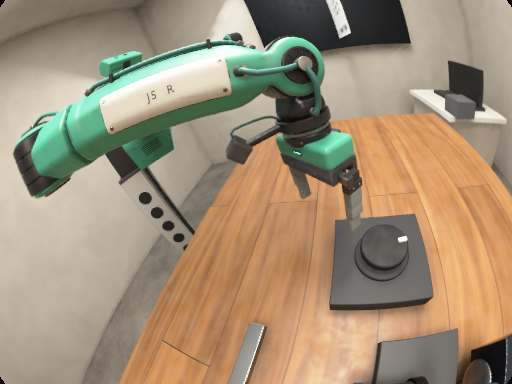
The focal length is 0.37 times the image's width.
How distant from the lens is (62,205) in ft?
3.335

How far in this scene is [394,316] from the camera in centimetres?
20.8

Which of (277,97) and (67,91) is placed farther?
(67,91)

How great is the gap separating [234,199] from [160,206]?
0.438 meters

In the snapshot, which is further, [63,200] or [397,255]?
[63,200]

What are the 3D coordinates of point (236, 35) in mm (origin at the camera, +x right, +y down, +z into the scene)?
(-87, -698, 645)

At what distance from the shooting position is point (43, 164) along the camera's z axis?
0.127m

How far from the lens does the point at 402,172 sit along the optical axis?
1.428 feet

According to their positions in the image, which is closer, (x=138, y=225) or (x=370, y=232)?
(x=370, y=232)

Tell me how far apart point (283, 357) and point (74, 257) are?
185.5 cm

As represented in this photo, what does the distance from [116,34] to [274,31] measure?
1.909 m

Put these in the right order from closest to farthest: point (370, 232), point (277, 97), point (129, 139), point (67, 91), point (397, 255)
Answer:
point (129, 139)
point (277, 97)
point (397, 255)
point (370, 232)
point (67, 91)

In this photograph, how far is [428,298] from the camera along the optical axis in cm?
17.4

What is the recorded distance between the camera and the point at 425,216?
1.018ft

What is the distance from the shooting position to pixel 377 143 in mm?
581

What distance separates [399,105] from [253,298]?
234.2 centimetres

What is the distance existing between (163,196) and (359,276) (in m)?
0.886

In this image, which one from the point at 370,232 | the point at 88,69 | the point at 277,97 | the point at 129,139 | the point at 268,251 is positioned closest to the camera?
the point at 129,139

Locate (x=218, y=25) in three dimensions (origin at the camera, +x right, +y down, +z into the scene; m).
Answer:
(-0.421, -1.867, 1.529)

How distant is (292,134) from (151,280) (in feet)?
6.155

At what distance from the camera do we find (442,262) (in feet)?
0.728

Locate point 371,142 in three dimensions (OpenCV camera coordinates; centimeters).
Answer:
(42.8, -18.3, 59.9)

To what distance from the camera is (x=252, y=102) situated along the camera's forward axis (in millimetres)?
2124
